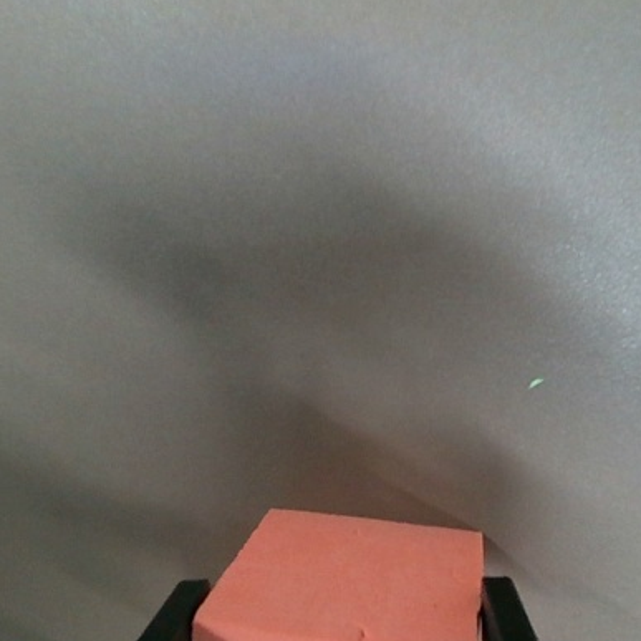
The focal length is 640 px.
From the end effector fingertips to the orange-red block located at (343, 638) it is 3.7 centimetres.
